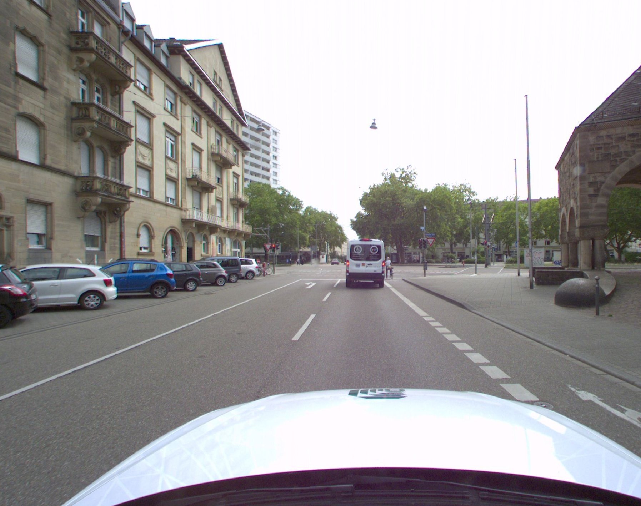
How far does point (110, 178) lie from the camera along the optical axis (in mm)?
22285

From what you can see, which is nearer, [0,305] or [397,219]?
[0,305]

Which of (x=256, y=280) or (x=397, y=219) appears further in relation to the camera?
(x=397, y=219)

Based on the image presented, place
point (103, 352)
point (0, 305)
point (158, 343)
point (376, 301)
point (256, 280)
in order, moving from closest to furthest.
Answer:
point (103, 352) < point (158, 343) < point (0, 305) < point (376, 301) < point (256, 280)

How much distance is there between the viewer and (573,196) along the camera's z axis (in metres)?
14.6

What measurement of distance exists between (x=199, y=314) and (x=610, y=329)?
10.1 meters

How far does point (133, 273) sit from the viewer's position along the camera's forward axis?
15323 millimetres

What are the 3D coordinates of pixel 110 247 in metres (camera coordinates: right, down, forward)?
(-11.81, -0.32, 22.16)

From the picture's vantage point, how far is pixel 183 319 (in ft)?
32.7

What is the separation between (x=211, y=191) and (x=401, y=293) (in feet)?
88.7

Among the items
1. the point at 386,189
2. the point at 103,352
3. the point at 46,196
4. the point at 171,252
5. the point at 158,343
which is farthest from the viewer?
the point at 386,189

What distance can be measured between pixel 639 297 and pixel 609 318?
9.48ft

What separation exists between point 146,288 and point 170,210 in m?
14.7

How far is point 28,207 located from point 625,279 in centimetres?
2483

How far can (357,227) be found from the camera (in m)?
72.5

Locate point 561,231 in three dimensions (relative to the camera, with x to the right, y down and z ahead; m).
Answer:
(14.18, -1.26, 18.35)

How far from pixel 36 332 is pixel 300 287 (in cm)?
1186

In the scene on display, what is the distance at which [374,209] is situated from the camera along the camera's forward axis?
68905 millimetres

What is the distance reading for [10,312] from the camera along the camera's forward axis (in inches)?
375

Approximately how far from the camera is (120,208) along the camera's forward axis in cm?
2193

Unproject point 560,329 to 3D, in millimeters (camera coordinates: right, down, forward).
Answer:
(4866, 1525, 6320)

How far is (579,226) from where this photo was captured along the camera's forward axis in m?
13.4

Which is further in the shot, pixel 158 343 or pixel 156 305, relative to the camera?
pixel 156 305
